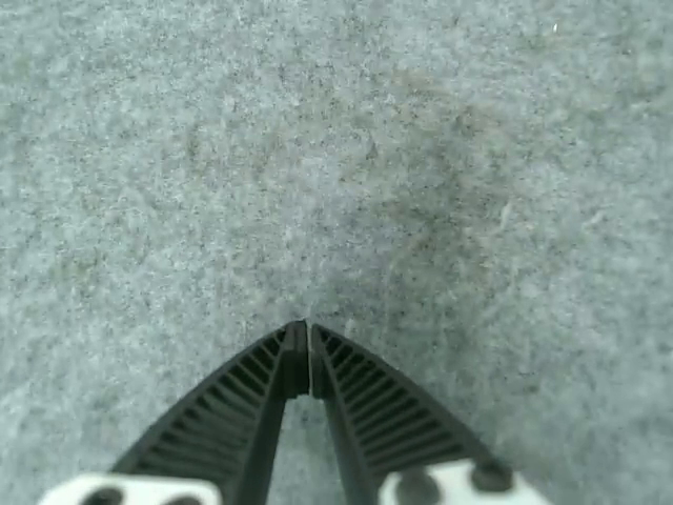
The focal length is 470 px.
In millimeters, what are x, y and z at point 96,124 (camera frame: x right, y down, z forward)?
(-87, -47, 175)

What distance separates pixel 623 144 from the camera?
17.8cm

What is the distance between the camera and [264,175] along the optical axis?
0.561ft

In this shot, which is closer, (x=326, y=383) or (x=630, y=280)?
(x=326, y=383)

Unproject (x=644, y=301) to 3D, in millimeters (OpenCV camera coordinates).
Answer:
(105, 16, 161)

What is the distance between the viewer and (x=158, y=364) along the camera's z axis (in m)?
0.151

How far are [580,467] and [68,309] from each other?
169 millimetres

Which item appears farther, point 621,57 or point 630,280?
point 621,57

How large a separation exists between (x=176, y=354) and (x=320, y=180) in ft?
0.250

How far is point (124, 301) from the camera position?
0.515 feet

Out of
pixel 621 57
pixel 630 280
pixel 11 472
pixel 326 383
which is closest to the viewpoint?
pixel 326 383

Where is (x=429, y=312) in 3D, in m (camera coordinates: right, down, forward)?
(0.032, 0.020, 0.158)

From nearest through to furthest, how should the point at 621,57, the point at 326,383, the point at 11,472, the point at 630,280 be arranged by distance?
the point at 326,383 → the point at 11,472 → the point at 630,280 → the point at 621,57

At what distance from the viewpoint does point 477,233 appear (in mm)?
167

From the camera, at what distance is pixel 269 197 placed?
6.63 inches

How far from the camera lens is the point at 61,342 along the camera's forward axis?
153 mm

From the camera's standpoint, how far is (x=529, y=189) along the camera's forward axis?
17.2 centimetres

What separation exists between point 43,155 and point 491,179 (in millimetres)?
161

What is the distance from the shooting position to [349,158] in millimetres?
174

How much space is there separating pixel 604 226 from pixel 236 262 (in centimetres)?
12.9

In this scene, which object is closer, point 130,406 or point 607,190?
point 130,406

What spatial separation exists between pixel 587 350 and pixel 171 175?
0.504 feet

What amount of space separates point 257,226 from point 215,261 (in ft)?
0.061
